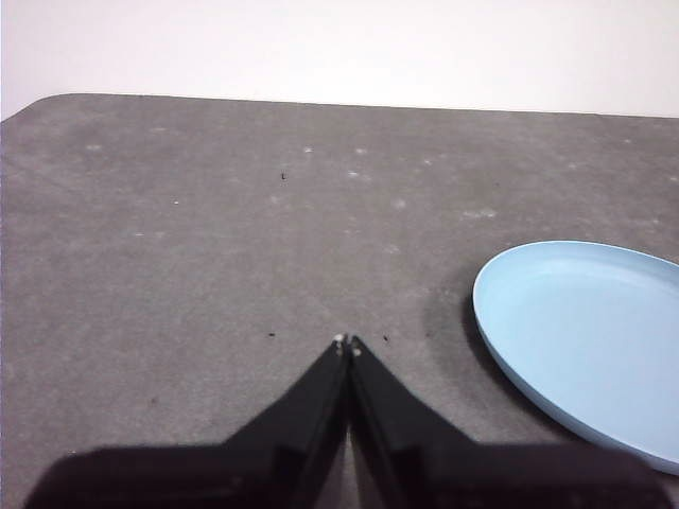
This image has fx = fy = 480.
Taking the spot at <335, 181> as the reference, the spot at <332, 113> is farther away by 20.1 cm.
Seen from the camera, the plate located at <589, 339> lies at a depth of 31.5 cm.
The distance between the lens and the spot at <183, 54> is 70.3 cm.
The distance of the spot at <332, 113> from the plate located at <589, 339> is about 50.9 cm.
